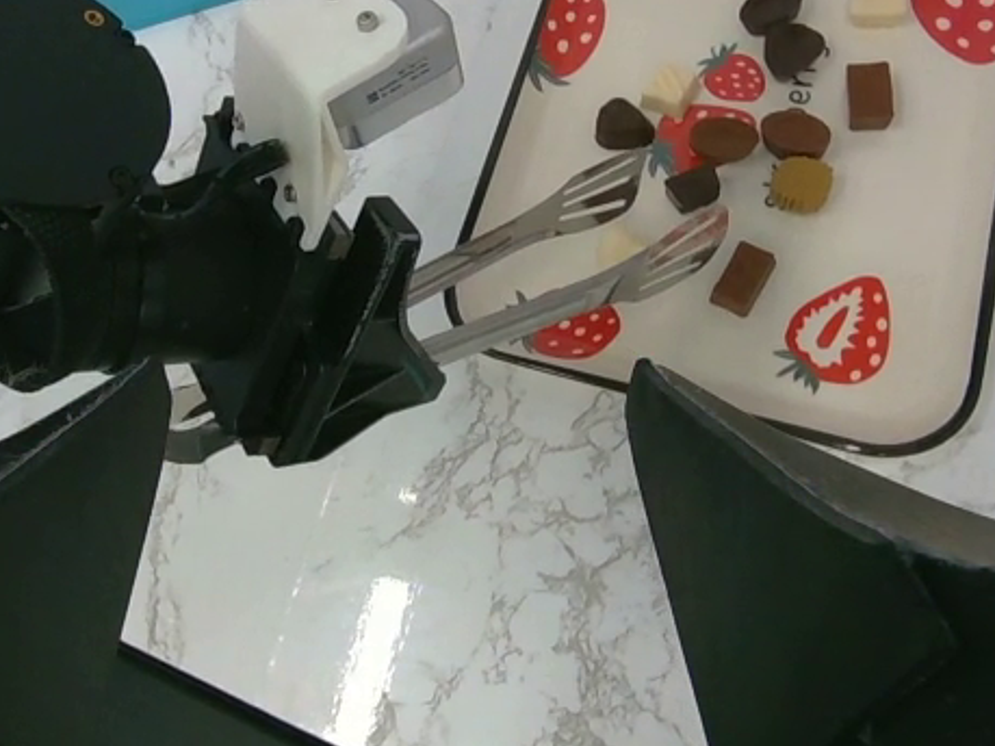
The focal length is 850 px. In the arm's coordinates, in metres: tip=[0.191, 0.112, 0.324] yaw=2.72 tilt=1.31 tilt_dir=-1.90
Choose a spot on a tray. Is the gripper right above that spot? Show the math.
Tray: pixel (928, 146)
Where the gripper would land: (602, 555)
Error right in the picture ~ 0.191 m
Error up in the picture ~ 0.195 m
Picture right, in the arm's axes = (cos(yaw), sin(yaw)) = (cos(2.72), sin(2.72)) = (-0.912, 0.409)
Picture up, in the arm's axes = (-sin(yaw), cos(yaw)) = (-0.409, -0.912)
Move = error right * picture right + error up * picture up = 0.191 * (-0.912, 0.409) + 0.195 * (-0.409, -0.912) = (-0.254, -0.100) m
New position = tip + move = (0.191, 0.112) + (-0.254, -0.100) = (-0.063, 0.012) m
Distance to move = sqrt((-0.254)**2 + (-0.100)**2) = 0.273 m
Lined up (within 0.02 m)? 0.273 >= 0.02, so no
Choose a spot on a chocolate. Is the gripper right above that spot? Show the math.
Chocolate: pixel (870, 94)
Where the gripper would land: (602, 555)
Error right in the picture ~ 0.167 m
Error up in the picture ~ 0.224 m
Picture right, in the arm's axes = (cos(yaw), sin(yaw)) = (cos(2.72), sin(2.72)) = (-0.912, 0.409)
Picture up, in the arm's axes = (-sin(yaw), cos(yaw)) = (-0.409, -0.912)
Move = error right * picture right + error up * picture up = 0.167 * (-0.912, 0.409) + 0.224 * (-0.409, -0.912) = (-0.244, -0.136) m
New position = tip + move = (0.191, 0.112) + (-0.244, -0.136) = (-0.053, -0.024) m
Distance to move = sqrt((-0.244)**2 + (-0.136)**2) = 0.279 m
Lined up (within 0.02 m)? 0.279 >= 0.02, so no
